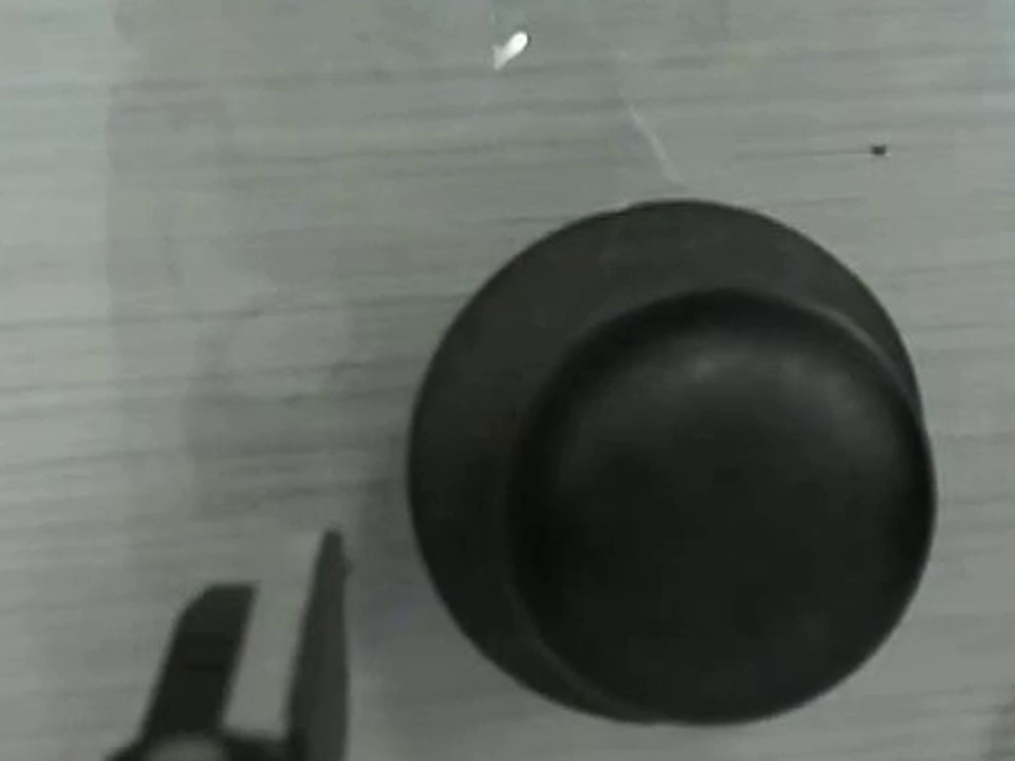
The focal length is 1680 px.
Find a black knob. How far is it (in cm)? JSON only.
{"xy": [667, 436], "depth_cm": 16.4}
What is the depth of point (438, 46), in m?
0.21
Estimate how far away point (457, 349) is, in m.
0.19
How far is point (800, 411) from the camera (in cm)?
16.5
